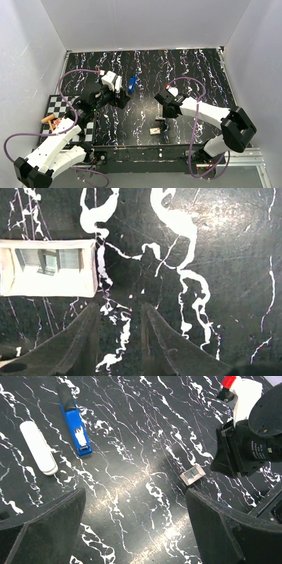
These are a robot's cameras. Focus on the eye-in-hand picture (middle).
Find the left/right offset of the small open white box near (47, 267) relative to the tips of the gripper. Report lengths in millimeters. 42 to the left
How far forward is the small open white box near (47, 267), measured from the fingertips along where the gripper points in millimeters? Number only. 34
